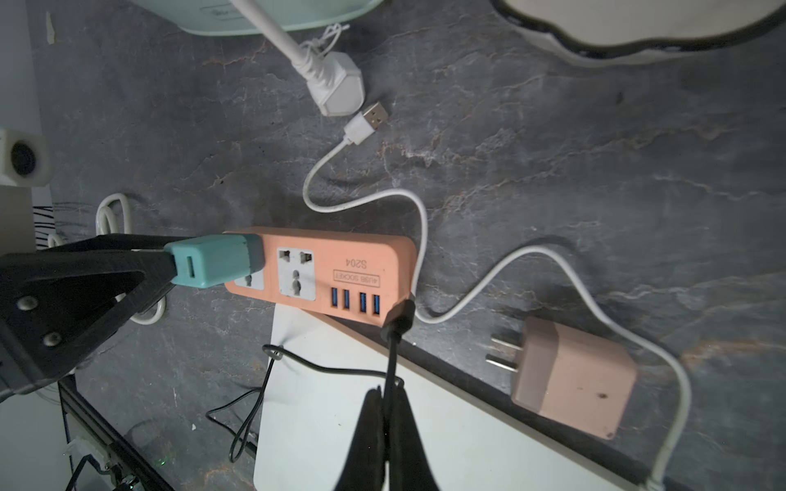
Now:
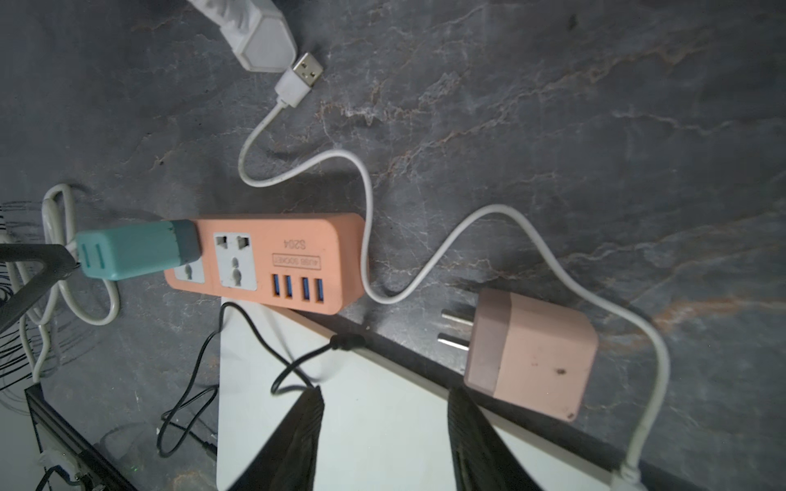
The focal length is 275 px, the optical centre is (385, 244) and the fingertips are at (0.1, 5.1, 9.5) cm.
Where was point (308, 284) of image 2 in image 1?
[366, 298]
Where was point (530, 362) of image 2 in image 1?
[576, 386]
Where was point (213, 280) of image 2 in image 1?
[272, 289]
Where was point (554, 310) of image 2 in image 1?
[597, 341]
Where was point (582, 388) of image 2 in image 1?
[621, 411]
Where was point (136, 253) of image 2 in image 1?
[219, 264]
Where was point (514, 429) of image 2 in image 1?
[551, 443]
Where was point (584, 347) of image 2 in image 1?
[625, 376]
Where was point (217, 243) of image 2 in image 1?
[280, 256]
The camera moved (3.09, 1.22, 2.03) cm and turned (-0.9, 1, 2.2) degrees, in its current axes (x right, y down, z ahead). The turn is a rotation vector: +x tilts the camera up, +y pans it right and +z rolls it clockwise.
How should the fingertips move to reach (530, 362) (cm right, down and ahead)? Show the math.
In image 1: (576, 386)
Lens distortion: small
Without the rotation = (576, 386) rotated by (0.9, -1, -2.2) degrees = (573, 372)
Disparity in x = 573 - 530 = 43 px
Pixels from centre = 573 - 385 = 188 px
Depth = (focal length * move right - pixels from centre * move ahead) / disparity = (275 * 3.09 - 188 * 2.03) / 43 = (849.75 - 381.64) / 43 = 468.11 / 43 = 10.9 cm
Right of the camera ≈ 5.8 cm
Down from the camera ≈ 4.4 cm
From the fingertips = (right, down, depth) - fingertips = (5.8, 4.4, 10.9) - (0.1, 5.1, 9.5) = (5.7, -0.7, 1.4) cm
Between the fingers? no
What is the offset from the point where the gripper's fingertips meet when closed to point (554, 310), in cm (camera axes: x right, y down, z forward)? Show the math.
In image 1: (597, 341)
Lens distortion: small
Without the rotation = (597, 341) rotated by (0.9, -1, -2.2) degrees = (592, 327)
Disparity in x = 592 - 554 = 38 px
Pixels from centre = 592 - 385 = 207 px
Depth = (focal length * move right - pixels from centre * move ahead) / disparity = (275 * 3.09 - 207 * 2.03) / 38 = (849.75 - 420.21) / 38 = 429.54 / 38 = 11.3 cm
Right of the camera ≈ 6.9 cm
Down from the camera ≈ 2.5 cm
From the fingertips = (right, down, depth) - fingertips = (6.9, 2.5, 11.3) - (0.1, 5.1, 9.5) = (6.8, -2.6, 1.8) cm
Between the fingers? no
